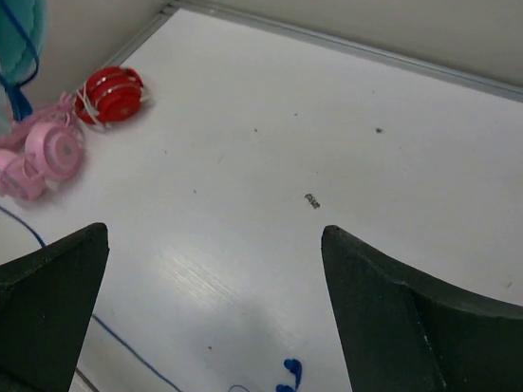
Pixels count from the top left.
[request] Would the small dark scrap at pixel 311,200 survive a crop that discards everything to the left of the gripper?
[reply] Yes.
[request] From the camera's view, if a tape measure were pulled out from the gripper to reach the blue plug at pixel 287,387, which way would it extend, left or right?
[reply] Right.
